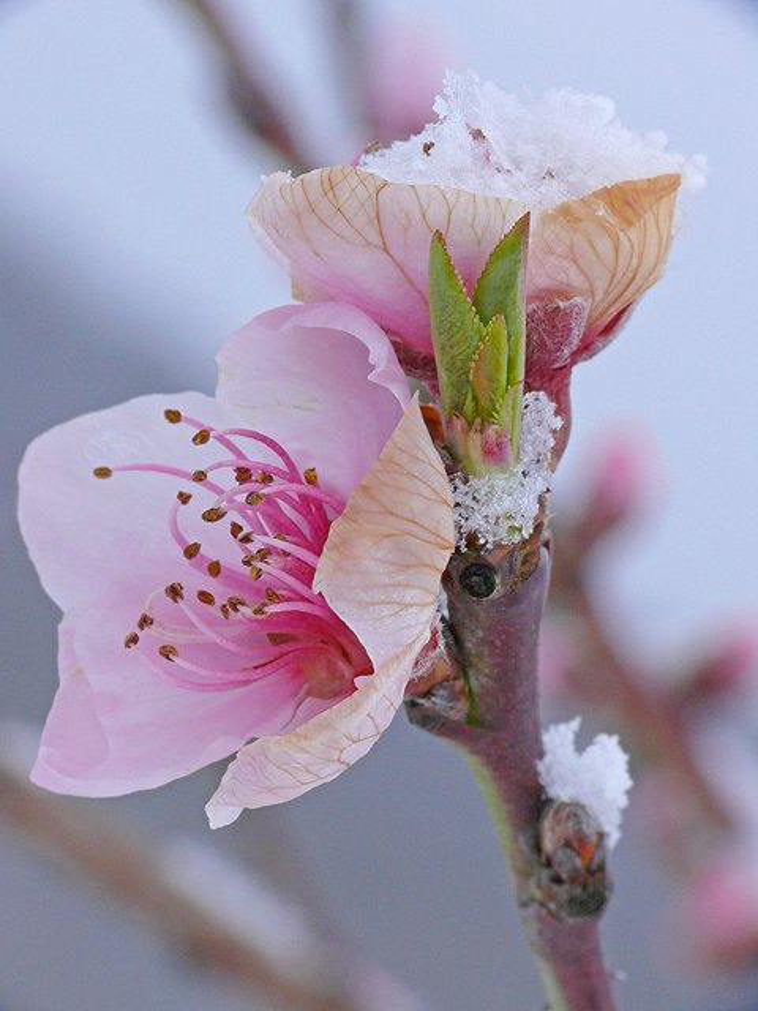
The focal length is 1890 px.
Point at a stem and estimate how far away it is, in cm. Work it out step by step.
Position in the image: (514, 763)
Opposite edges: (471, 555), (575, 1010)
Size in pixels = sqrt((575 - 471)^2 + (1010 - 555)^2) = 467 px
True size ≈ 2.8 cm
Distance from the camera = focal length * true size / size in pixels = 1890 * 2.8 / 467 = 11.3 cm
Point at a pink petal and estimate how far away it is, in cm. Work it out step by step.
Position in the image: (375, 608)
Opposite edges: (226, 823), (416, 403)
Size in pixels = sqrt((416 - 226)^2 + (823 - 403)^2) = 461 px
True size ≈ 2.5 cm
Distance from the camera = focal length * true size / size in pixels = 1890 * 2.5 / 461 = 10.2 cm
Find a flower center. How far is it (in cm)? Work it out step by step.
Position in the image: (247, 574)
Opposite edges: (215, 428), (288, 722)
Size in pixels = sqrt((288 - 215)^2 + (722 - 428)^2) = 303 px
True size ≈ 1.9 cm
Distance from the camera = focal length * true size / size in pixels = 1890 * 1.9 / 303 = 11.9 cm
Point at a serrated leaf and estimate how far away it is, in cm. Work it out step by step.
Position in the image: (512, 310)
Opposite edges: (512, 228), (515, 455)
Size in pixels = sqrt((515 - 512)^2 + (455 - 228)^2) = 227 px
True size ≈ 1.2 cm
Distance from the camera = focal length * true size / size in pixels = 1890 * 1.2 / 227 = 10.0 cm
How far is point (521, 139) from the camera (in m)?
0.109
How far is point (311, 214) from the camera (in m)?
0.103
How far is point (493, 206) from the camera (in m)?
0.100
